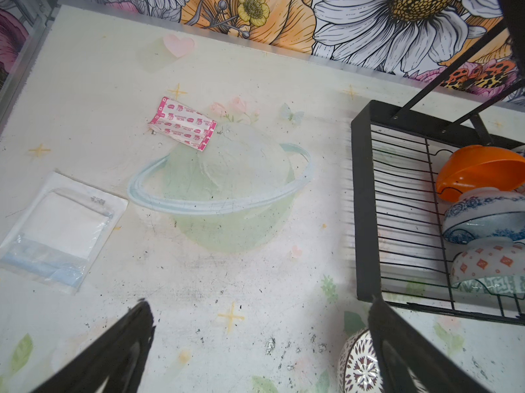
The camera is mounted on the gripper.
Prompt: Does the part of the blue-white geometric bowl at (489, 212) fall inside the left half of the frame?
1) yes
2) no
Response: 2)

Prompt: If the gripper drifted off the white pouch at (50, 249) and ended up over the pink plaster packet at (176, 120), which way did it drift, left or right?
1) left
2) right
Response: 2)

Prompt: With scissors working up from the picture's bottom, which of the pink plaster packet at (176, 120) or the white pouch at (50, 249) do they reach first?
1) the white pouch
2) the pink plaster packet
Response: 1)

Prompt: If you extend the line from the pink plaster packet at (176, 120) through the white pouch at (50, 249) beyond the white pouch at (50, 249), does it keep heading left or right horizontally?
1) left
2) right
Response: 1)

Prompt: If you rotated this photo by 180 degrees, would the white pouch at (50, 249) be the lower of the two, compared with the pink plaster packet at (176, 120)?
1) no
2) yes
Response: 1)

